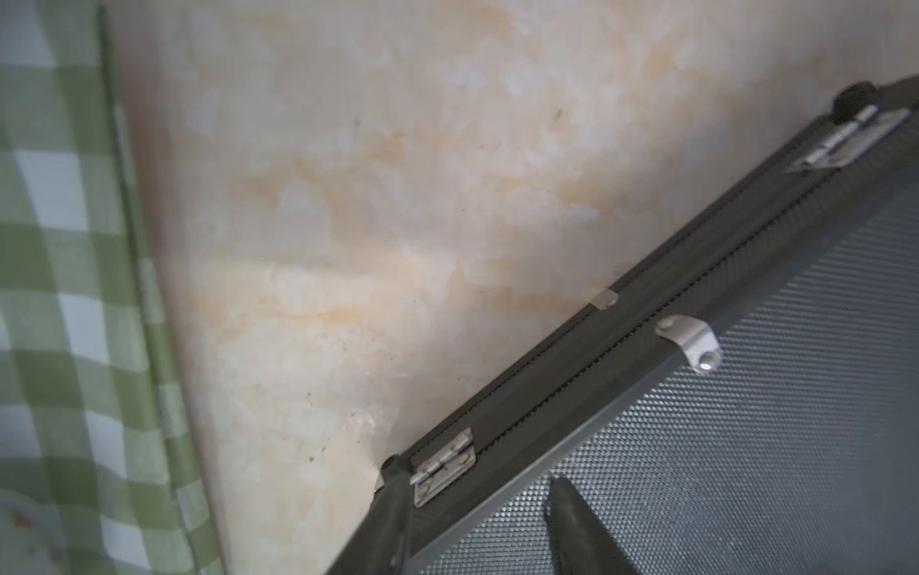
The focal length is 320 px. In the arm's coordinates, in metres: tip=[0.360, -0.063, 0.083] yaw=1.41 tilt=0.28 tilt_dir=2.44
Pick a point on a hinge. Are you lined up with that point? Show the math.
Hinge: at (451, 462)
Where the gripper would land: (444, 369)
Gap right in the image ~ 0.000 m
Gap up in the image ~ -0.022 m
Image right, in the arm's axes = (cos(yaw), sin(yaw)) = (cos(1.41), sin(1.41)) = (0.160, 0.987)
Image up, in the arm's axes = (-sin(yaw), cos(yaw)) = (-0.987, 0.160)
Move = gap right * image right + gap up * image up = 0.000 * (0.160, 0.987) + (-0.022) * (-0.987, 0.160) = (0.022, -0.004) m
New position = tip + move = (0.360, -0.063) + (0.022, -0.004) = (0.382, -0.067) m
Length of the move = sqrt(0.022**2 + (-0.004)**2) = 0.022 m
Lined up (within 0.02 m)? 0.022 >= 0.02, so no
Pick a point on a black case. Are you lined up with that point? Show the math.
Black case: at (566, 396)
Where the gripper would land: (444, 369)
Gap right in the image ~ 0.042 m
Gap up in the image ~ 0.008 m (as if seen from straight overhead; perspective puts the point's pixel below the landing spot)
Image right, in the arm's axes = (cos(yaw), sin(yaw)) = (cos(1.41), sin(1.41)) = (0.160, 0.987)
Image up, in the arm's axes = (-sin(yaw), cos(yaw)) = (-0.987, 0.160)
Move = gap right * image right + gap up * image up = 0.042 * (0.160, 0.987) + 0.008 * (-0.987, 0.160) = (-0.001, 0.043) m
New position = tip + move = (0.360, -0.063) + (-0.001, 0.043) = (0.359, -0.020) m
Length of the move = sqrt((-0.001)**2 + 0.043**2) = 0.043 m
Lined up (within 0.02 m)? 0.043 >= 0.02, so no
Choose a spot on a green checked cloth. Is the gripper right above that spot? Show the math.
Green checked cloth: at (97, 450)
Where the gripper would land: (444, 369)
Gap right in the image ~ -0.141 m
Gap up in the image ~ -0.014 m
Image right, in the arm's axes = (cos(yaw), sin(yaw)) = (cos(1.41), sin(1.41)) = (0.160, 0.987)
Image up, in the arm's axes = (-sin(yaw), cos(yaw)) = (-0.987, 0.160)
Move = gap right * image right + gap up * image up = -0.141 * (0.160, 0.987) + (-0.014) * (-0.987, 0.160) = (-0.009, -0.141) m
New position = tip + move = (0.360, -0.063) + (-0.009, -0.141) = (0.351, -0.204) m
Length of the move = sqrt((-0.009)**2 + (-0.141)**2) = 0.141 m
Lined up (within 0.02 m)? 0.141 >= 0.02, so no
